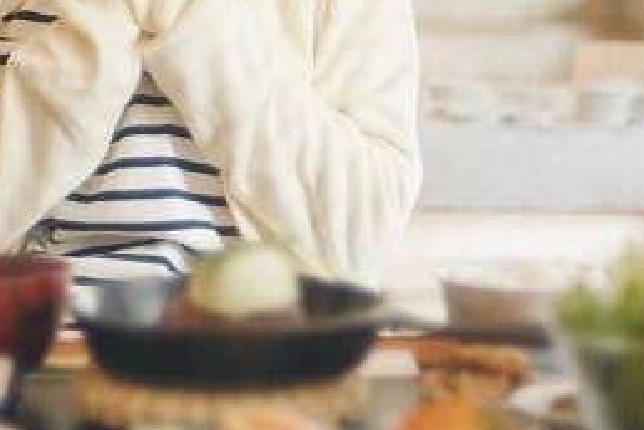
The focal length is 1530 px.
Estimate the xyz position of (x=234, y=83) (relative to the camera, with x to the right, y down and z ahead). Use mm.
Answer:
(-79, -120, 1389)

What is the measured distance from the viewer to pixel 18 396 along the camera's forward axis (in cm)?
98

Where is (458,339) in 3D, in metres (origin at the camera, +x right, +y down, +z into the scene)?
(0.10, 0.09, 1.16)

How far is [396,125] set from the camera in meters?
1.50

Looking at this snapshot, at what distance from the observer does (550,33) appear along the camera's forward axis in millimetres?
5651

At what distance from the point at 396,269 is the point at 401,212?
334 cm

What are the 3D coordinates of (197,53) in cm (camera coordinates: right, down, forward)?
(-11, -15, 138)

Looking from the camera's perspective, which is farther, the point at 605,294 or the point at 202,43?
the point at 202,43

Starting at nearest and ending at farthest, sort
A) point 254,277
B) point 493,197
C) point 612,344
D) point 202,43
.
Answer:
1. point 612,344
2. point 254,277
3. point 202,43
4. point 493,197

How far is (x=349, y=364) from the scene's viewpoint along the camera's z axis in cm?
95

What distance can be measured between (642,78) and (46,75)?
1.95 metres

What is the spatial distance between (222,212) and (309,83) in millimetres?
162

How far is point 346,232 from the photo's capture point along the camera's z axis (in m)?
1.44

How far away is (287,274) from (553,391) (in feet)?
0.64

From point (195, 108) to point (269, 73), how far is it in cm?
8

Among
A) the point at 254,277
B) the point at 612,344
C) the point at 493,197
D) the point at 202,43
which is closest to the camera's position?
the point at 612,344

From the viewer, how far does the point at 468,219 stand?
5121 millimetres

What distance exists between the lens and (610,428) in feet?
2.73

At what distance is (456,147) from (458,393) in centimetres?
165

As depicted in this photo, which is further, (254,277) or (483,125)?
(483,125)

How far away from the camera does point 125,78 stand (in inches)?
54.5

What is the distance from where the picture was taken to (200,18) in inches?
54.0

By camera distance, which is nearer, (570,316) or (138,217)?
(570,316)
